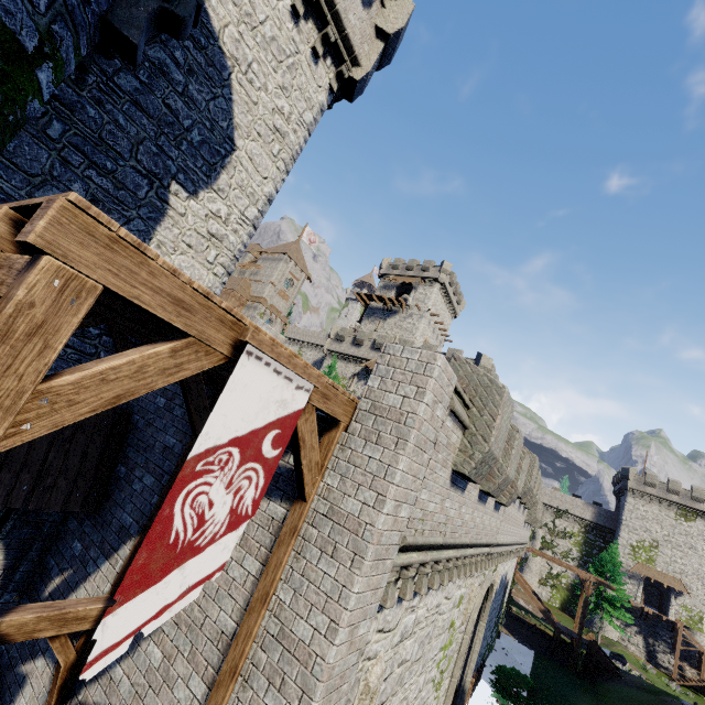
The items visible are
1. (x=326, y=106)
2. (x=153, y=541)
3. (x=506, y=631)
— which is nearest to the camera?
(x=153, y=541)

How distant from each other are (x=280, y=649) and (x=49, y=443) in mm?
5346

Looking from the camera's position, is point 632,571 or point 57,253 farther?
point 632,571

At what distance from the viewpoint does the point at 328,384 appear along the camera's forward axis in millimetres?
4641

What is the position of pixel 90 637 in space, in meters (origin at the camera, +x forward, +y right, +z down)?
(5.50, -4.08, 4.44)

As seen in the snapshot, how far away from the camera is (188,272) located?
334 inches

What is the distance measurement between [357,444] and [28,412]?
3572 mm

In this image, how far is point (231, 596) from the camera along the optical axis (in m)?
4.83

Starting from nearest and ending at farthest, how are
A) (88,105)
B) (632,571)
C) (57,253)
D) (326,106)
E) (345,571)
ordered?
(57,253) < (345,571) < (88,105) < (326,106) < (632,571)

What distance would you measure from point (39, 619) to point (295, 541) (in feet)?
12.0

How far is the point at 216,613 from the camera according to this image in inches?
190

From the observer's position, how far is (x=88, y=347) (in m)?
7.12

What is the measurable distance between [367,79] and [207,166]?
6961mm

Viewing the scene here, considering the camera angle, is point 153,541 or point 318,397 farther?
point 318,397

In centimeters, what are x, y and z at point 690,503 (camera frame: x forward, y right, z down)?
(4825, 4621, 2073)

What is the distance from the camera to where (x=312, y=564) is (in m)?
4.52

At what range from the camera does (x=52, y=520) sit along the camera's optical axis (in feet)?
22.9

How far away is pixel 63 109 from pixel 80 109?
0.92ft

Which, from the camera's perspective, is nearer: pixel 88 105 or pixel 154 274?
pixel 154 274

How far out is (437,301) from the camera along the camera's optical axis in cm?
5162

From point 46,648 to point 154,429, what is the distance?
3820mm

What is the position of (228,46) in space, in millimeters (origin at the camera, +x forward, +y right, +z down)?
(8219, -2889, -7127)

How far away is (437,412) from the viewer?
206 inches
